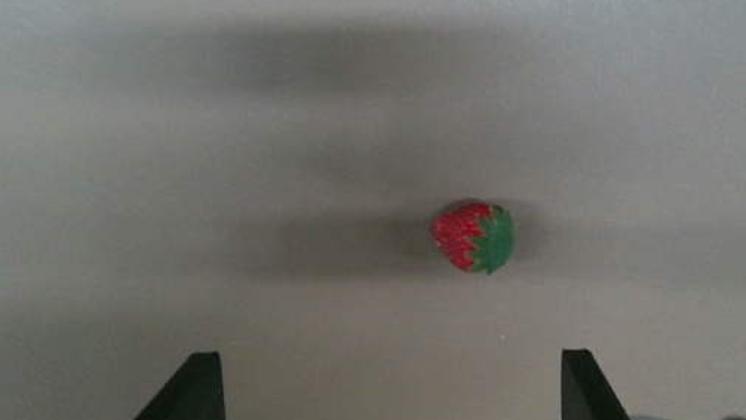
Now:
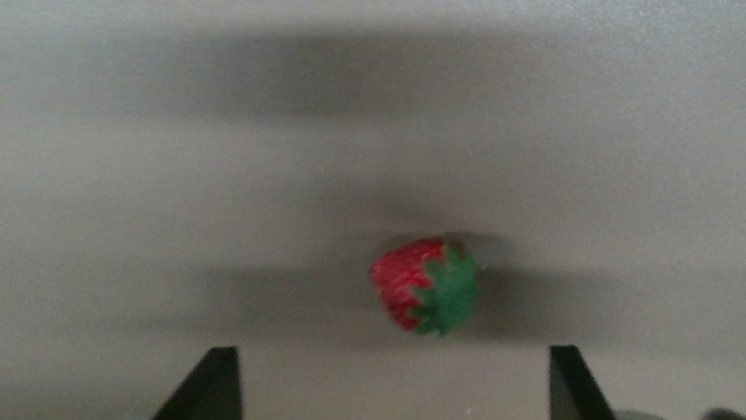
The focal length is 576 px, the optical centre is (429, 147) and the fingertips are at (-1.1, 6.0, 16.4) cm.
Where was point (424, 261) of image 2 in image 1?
[477, 218]
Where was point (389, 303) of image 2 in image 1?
[448, 249]
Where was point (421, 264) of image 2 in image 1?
[475, 220]
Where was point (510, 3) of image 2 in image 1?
out of view
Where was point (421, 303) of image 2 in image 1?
[476, 249]
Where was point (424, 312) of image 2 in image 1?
[478, 255]
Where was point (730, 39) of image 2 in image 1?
[729, 31]
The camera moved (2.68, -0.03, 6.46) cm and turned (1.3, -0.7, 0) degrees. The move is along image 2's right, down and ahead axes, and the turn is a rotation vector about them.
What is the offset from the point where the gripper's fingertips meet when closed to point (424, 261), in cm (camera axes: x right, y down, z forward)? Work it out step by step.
Same point in image 1: (477, 218)
Lens distortion: small
With the camera's turn undone = (477, 218) rotated by (-1.3, 0.7, 0) degrees = (484, 231)
Parallax in x = 484 - 424 = 60 px
Pixels from centre = 484 - 429 = 55 px
Depth = (focal length × move right - pixels from centre × move ahead) / parallax = (576 × 2.68 - 55 × 6.46) / 60 = (1543.68 - 355.3) / 60 = 1188.38 / 60 = 19.8 cm
Right of the camera = (x - centre x) × depth / focal length = (424 - 429) × 19.8 / 576 = -0.2 cm
Down from the camera = (y - centre y) × depth / focal length = (261 - 147) × 19.8 / 576 = 3.9 cm
From the fingertips = (right, down, depth) - fingertips = (-0.2, 3.9, 19.8) - (-1.1, 6.0, 16.4) = (0.9, -2.1, 3.4) cm
Between the fingers? no
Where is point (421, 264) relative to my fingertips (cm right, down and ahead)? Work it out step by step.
Same point in image 1: (475, 220)
Lens distortion: small
With the camera's turn undone = (475, 220) rotated by (-1.3, 0.7, 0) degrees = (482, 233)
Parallax in x = 482 - 421 = 61 px
Pixels from centre = 482 - 429 = 53 px
Depth = (focal length × move right - pixels from centre × move ahead) / parallax = (576 × 2.68 - 53 × 6.46) / 61 = (1543.68 - 342.38) / 61 = 1201.3 / 61 = 19.7 cm
Right of the camera = (x - centre x) × depth / focal length = (421 - 429) × 19.7 / 576 = -0.3 cm
Down from the camera = (y - centre y) × depth / focal length = (264 - 147) × 19.7 / 576 = 4.0 cm
From the fingertips = (right, down, depth) - fingertips = (-0.3, 4.0, 19.7) - (-1.1, 6.0, 16.4) = (0.8, -2.0, 3.3) cm
Between the fingers? no
